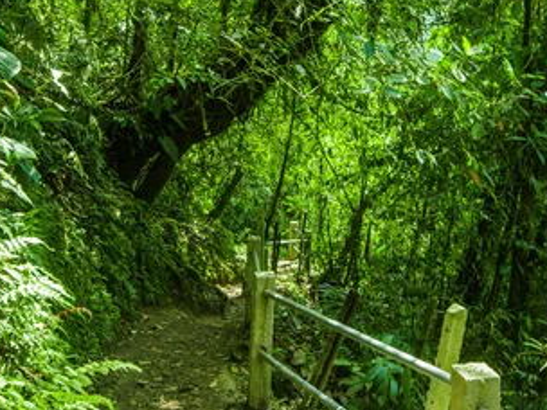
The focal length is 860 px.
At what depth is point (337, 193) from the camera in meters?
12.4

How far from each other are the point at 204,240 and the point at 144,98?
2.85 meters

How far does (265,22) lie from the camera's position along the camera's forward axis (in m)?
7.50

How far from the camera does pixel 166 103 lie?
29.4ft

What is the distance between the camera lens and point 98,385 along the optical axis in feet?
21.2

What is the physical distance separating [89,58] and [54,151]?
1241mm

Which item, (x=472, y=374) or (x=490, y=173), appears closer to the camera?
(x=472, y=374)

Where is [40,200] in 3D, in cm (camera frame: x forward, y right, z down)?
(661, -179, -4)

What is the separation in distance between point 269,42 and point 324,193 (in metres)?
4.73

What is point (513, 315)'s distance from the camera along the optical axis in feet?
27.1

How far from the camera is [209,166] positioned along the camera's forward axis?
41.2 feet

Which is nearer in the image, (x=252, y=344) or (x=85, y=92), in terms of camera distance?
(x=252, y=344)

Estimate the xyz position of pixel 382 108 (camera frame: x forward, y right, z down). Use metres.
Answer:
(7.70, 0.98, -0.87)

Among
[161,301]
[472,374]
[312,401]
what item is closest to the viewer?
[472,374]

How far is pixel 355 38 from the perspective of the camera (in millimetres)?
6344

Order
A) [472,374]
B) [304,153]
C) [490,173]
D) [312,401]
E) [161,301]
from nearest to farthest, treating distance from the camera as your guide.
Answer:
[472,374] < [312,401] < [490,173] < [161,301] < [304,153]

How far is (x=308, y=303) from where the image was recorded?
10402 millimetres

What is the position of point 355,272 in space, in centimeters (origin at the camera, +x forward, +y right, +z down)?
(1039, 99, 81)

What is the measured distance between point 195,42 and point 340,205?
18.8ft

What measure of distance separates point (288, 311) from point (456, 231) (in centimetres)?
199

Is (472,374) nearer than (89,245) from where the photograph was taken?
Yes

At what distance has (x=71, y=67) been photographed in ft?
27.2

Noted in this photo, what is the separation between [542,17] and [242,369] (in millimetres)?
4286
